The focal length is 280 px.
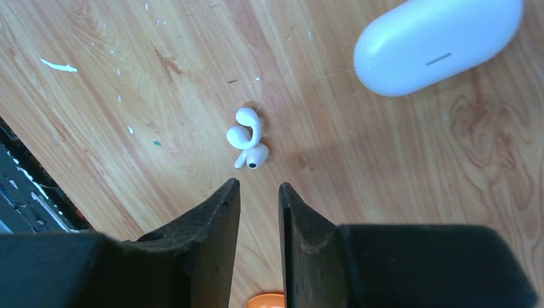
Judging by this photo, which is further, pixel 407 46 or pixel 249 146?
pixel 249 146

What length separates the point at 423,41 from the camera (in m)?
0.118

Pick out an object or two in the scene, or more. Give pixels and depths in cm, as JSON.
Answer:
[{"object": "closed white oval case", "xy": [439, 42], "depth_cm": 11.6}]

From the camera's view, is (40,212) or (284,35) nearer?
(284,35)

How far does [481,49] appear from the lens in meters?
0.114

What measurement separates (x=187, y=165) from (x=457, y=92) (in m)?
0.189

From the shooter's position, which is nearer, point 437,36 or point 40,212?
point 437,36

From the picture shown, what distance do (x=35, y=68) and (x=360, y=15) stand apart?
9.84 inches

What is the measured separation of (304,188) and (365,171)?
1.77 inches

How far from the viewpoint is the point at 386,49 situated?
4.90 inches

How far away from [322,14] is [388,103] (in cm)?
6.2

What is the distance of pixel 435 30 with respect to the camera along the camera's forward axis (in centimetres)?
11.5

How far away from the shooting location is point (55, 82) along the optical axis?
222 millimetres

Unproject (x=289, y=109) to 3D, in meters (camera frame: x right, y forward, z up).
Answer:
(0.013, 0.176, 0.027)

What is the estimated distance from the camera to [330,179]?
0.628ft

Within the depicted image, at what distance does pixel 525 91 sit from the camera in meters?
0.136

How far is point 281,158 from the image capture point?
0.194 meters

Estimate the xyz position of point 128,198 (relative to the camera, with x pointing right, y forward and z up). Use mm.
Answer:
(-136, 265, -45)
